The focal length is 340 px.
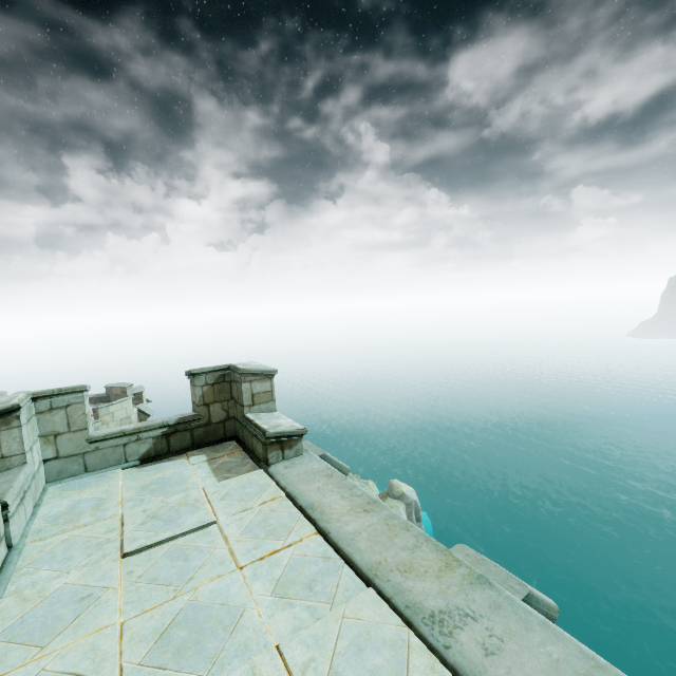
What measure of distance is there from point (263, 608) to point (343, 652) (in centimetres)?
75

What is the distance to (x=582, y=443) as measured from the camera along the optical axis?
2785 inches

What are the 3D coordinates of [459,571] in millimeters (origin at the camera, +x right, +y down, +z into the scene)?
(1028, 1971, 2848)

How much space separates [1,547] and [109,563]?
1113mm

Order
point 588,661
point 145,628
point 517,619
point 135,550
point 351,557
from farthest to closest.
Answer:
point 135,550 → point 351,557 → point 145,628 → point 517,619 → point 588,661

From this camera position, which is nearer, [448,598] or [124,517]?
[448,598]

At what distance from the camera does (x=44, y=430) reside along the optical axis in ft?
15.8

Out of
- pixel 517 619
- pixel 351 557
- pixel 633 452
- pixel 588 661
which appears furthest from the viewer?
pixel 633 452

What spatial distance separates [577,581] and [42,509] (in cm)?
4930

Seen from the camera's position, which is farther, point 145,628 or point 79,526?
point 79,526

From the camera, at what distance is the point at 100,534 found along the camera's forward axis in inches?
146

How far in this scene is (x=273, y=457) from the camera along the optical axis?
5.01m

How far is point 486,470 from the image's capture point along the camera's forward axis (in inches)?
2425

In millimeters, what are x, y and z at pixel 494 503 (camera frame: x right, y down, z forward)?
(21419, 22573, 46156)

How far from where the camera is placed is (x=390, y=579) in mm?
2814

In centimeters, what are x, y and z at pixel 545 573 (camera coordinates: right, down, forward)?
(2239, 2536, 3647)

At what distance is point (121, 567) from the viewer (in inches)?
126

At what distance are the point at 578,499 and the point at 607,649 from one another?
16.3 m

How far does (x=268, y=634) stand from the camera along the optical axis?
8.07 feet

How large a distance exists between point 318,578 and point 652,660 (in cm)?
5183

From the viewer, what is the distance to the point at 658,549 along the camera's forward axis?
40.1 meters

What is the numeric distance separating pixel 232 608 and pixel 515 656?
6.71 ft

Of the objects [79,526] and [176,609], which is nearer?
[176,609]
